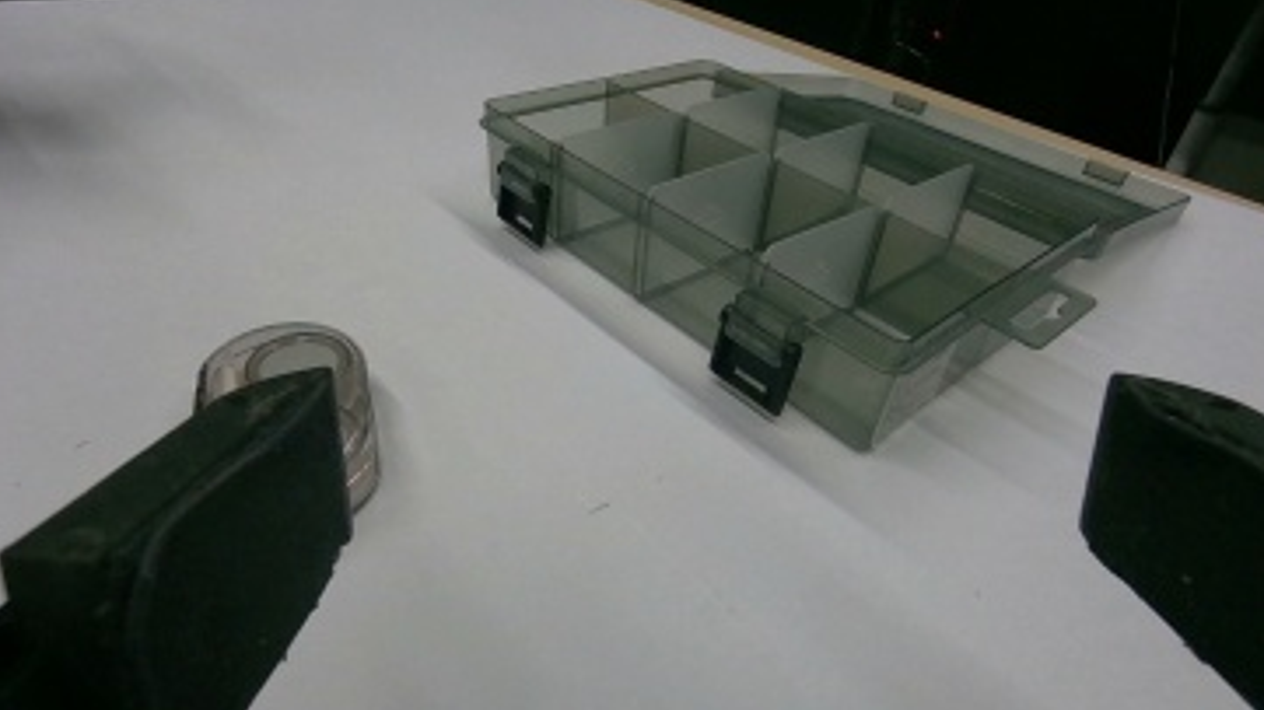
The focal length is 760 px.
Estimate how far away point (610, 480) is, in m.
0.202
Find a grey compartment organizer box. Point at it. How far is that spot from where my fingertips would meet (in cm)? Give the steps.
Where the fingertips would meet: at (710, 393), depth ≈ 11.2 cm
Grey compartment organizer box: at (835, 225), depth ≈ 23.5 cm
Ahead = object depth - fingertip depth = 23.5 - 11.2 = 12.3 cm
Right of the fingertips ≈ 4.8 cm
Down from the fingertips ≈ -4.5 cm
Straight-line distance = √(ahead² + right² + down²) = √(12.3² + 4.8² + (-4.5)²) = 13.9 cm
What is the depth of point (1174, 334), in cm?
28.8
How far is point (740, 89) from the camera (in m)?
0.361
